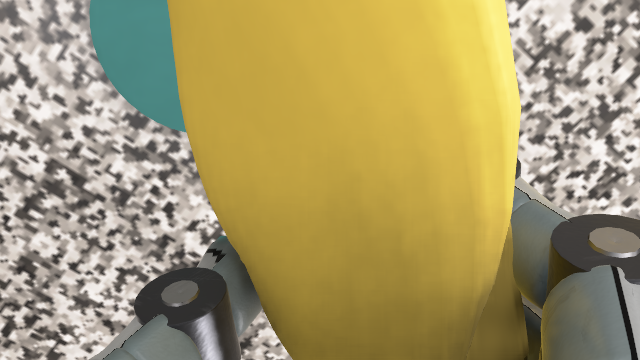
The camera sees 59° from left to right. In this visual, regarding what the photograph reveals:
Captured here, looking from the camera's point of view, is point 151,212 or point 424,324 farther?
point 151,212

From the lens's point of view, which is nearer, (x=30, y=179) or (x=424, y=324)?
(x=424, y=324)

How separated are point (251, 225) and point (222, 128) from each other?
1.6cm

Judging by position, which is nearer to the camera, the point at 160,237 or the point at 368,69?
the point at 368,69

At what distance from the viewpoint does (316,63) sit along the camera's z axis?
0.065 meters

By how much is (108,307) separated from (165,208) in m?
0.070

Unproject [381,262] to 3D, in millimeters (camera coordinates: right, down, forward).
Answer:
(8, 10, 71)

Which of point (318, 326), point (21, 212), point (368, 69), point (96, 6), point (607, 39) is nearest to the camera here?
point (368, 69)

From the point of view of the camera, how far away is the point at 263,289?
0.315 ft

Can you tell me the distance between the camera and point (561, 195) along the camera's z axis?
0.283 meters

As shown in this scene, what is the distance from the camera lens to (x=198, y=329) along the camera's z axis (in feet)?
0.314

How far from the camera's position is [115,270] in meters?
0.293

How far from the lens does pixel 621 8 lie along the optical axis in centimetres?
24.3

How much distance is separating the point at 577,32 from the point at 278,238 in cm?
21.3

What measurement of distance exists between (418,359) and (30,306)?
284 mm

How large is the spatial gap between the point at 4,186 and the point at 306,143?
0.245 meters

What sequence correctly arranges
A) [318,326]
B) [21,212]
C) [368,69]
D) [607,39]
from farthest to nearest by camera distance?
[21,212] → [607,39] → [318,326] → [368,69]

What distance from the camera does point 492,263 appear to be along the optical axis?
6.3 cm

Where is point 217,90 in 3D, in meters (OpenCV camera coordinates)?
(-0.015, -0.013, 0.085)

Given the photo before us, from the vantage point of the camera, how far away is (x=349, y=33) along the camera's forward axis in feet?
0.198

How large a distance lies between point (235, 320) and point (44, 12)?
18.7 centimetres

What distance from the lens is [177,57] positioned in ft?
0.314

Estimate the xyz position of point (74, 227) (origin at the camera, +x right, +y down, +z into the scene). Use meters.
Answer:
(-0.120, 0.023, 0.280)
